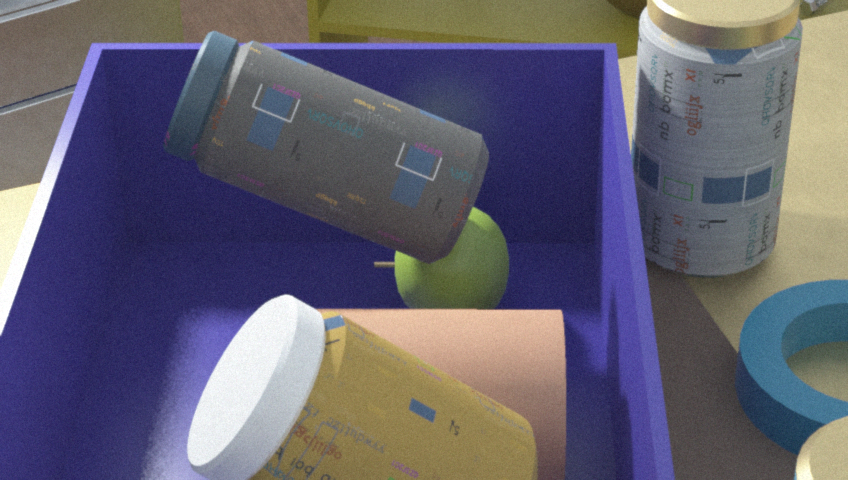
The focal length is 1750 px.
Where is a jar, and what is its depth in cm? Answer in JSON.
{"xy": [328, 147], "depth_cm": 77.3}
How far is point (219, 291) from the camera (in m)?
0.898
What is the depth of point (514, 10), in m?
1.841
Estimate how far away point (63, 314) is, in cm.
78.7
